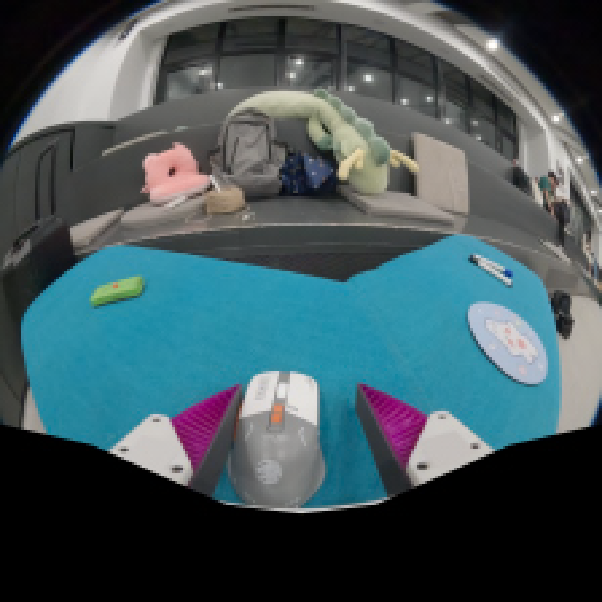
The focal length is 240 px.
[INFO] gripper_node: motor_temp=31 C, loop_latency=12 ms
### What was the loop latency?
The loop latency was 12 ms.

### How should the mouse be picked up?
Gently, by its sides.

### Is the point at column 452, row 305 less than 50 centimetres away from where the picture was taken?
Yes.

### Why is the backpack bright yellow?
It isn't; the backpack is grey.

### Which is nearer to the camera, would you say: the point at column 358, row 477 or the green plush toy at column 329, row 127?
The point at column 358, row 477.

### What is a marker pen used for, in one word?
Writing

